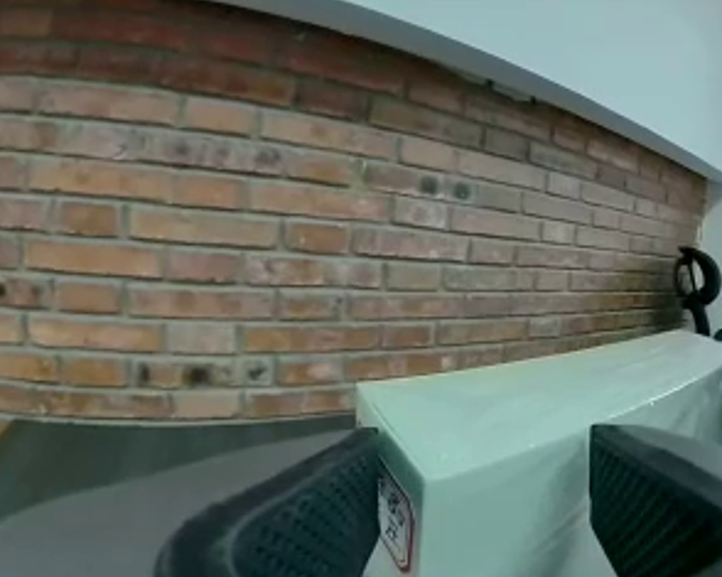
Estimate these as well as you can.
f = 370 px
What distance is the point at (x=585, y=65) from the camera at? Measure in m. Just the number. 0.553
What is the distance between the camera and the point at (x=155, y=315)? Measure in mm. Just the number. 603
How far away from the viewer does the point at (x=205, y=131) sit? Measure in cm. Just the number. 56.5
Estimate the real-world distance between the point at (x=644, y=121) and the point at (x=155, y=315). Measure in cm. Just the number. 105.1
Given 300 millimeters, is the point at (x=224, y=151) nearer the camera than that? no
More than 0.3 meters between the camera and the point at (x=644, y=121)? yes
